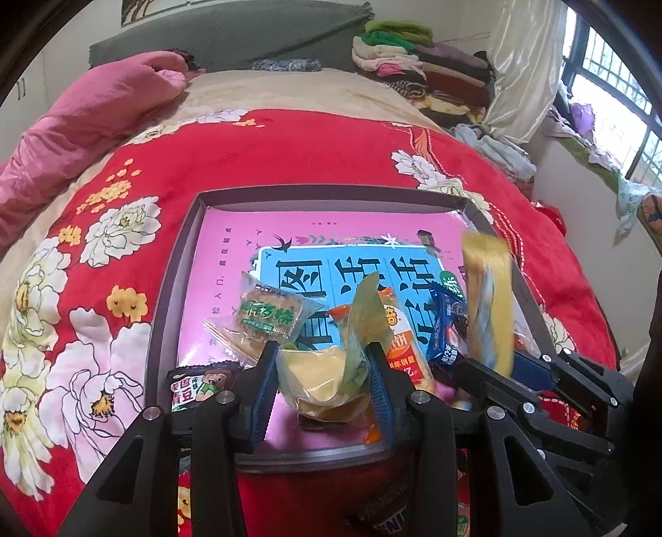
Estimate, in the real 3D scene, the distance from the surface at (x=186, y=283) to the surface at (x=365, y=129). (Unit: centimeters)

approx. 43.5cm

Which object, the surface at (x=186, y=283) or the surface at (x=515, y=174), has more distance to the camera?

the surface at (x=515, y=174)

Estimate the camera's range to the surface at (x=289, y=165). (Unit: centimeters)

approx. 31.3cm

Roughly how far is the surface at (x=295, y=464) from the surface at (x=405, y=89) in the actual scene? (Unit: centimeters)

approx. 162.6cm

